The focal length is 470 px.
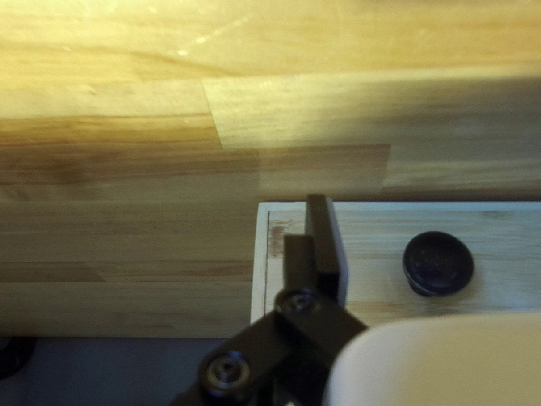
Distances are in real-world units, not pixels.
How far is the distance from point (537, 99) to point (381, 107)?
60mm

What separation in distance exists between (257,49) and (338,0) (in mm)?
33

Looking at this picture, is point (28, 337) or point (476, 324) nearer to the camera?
point (476, 324)

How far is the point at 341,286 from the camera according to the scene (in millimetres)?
109

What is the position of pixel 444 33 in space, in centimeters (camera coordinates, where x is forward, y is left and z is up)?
(16.2, -5.9, 5.7)

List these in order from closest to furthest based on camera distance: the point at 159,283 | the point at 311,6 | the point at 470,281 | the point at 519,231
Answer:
the point at 311,6 < the point at 470,281 < the point at 519,231 < the point at 159,283

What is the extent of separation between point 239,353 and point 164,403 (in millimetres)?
514

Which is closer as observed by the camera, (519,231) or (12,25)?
(12,25)

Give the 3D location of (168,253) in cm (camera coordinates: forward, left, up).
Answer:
(33.6, 7.3, -3.6)

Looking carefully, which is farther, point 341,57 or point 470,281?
point 470,281

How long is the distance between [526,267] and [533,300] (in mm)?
16

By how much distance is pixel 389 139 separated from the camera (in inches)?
8.42

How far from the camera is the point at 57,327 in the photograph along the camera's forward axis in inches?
21.10

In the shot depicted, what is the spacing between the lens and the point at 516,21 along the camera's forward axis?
6.20 inches

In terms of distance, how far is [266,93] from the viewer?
0.189m

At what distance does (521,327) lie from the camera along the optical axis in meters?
0.075

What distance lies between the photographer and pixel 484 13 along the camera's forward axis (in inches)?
6.10

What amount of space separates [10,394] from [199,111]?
1.798 feet

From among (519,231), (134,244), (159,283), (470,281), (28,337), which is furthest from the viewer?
(28,337)

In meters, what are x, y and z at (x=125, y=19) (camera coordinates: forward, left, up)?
(0.159, 0.049, 0.061)

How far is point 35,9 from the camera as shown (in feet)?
0.514

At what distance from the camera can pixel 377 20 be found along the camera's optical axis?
15.8cm

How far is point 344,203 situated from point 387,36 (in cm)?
10.4
